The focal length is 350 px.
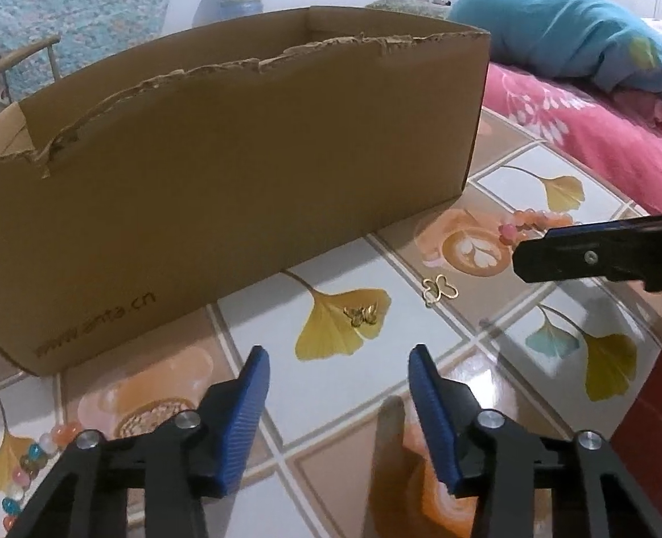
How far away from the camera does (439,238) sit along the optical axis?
19.5 cm

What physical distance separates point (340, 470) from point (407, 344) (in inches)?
2.44

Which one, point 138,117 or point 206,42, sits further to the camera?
point 206,42

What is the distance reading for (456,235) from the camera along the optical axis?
19.7cm

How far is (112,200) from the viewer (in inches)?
4.24

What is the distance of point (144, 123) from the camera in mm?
97

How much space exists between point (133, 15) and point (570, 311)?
1.986 metres

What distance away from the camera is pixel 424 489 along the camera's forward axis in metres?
0.103

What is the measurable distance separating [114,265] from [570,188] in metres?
0.293

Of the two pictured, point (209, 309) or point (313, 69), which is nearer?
point (313, 69)

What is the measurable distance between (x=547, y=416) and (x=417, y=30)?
0.766 ft

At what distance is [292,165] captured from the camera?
0.468ft

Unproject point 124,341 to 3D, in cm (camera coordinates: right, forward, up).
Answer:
(-10.5, 15.3, -3.7)

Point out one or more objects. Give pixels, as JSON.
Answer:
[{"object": "wooden chair", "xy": [18, 58]}]

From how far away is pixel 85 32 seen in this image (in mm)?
1087

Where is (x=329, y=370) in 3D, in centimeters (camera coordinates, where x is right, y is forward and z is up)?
(-0.1, 14.2, -4.2)

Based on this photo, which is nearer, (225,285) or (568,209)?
(225,285)

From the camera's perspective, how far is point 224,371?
0.142 meters
